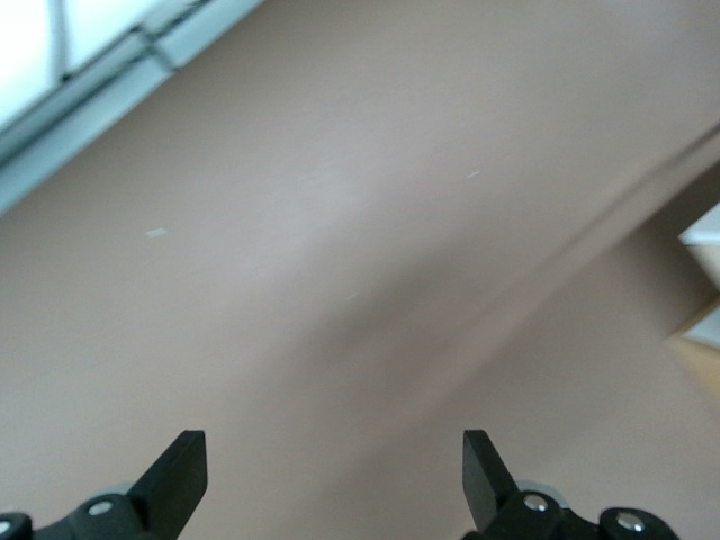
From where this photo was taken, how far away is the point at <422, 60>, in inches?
Roughly 15.8 inches from the viewpoint.
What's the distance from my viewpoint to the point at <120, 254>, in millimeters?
The point at <120, 254> sits about 407 millimeters away.
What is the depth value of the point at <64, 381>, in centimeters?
Roughly 41.7 centimeters.
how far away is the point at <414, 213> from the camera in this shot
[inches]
Roughly 16.5 inches from the viewpoint.
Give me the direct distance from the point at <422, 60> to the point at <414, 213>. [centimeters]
About 14.1 centimeters, straight-line.
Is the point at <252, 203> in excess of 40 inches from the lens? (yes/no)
no
